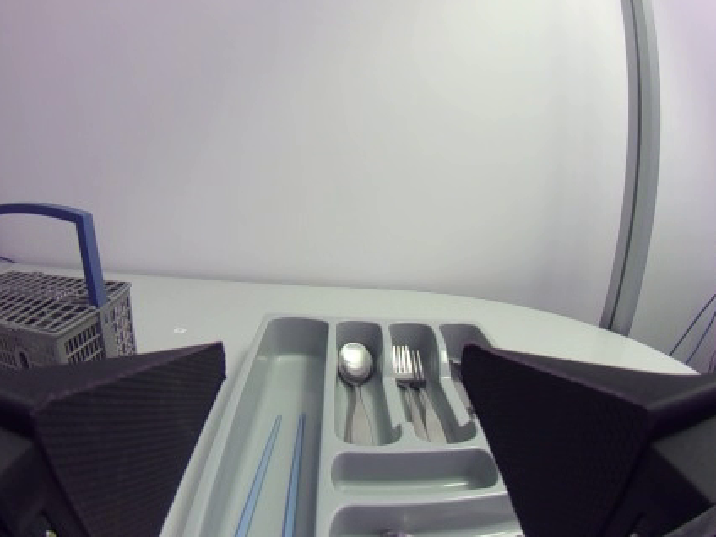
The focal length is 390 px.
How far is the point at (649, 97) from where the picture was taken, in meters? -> 0.487 m
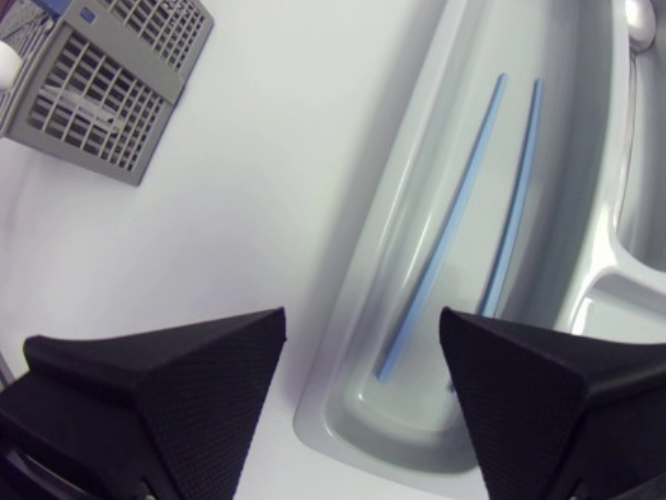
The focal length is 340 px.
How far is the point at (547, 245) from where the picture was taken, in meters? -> 0.139 m
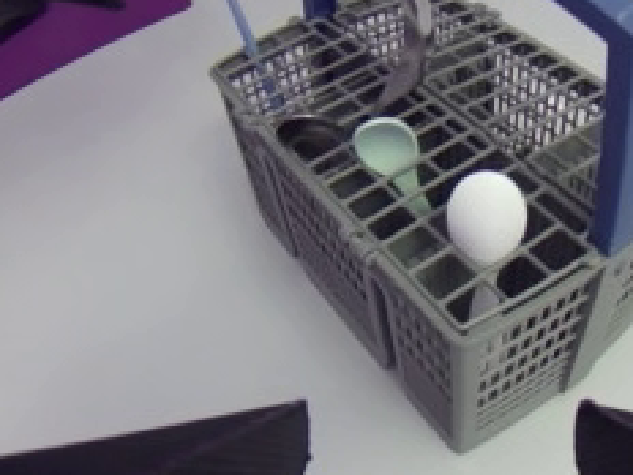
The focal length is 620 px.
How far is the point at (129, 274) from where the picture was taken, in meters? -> 0.409 m
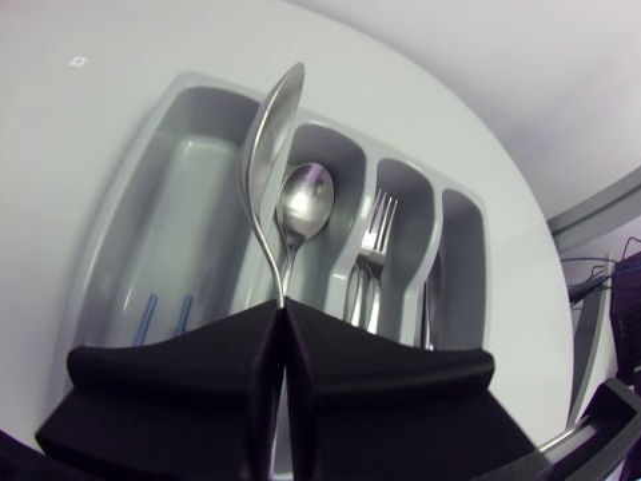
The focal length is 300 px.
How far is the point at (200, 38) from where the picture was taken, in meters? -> 0.268 m
